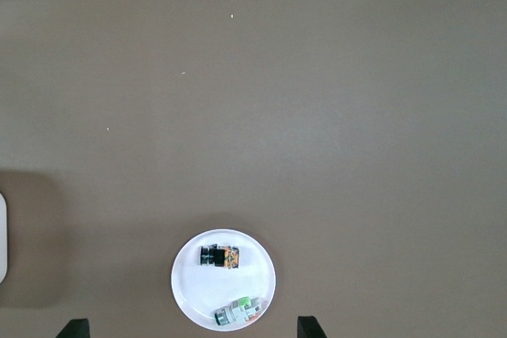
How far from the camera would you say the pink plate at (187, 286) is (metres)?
Roughly 0.640 metres.

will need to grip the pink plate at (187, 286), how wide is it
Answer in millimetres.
Around 186 millimetres, I'd say.

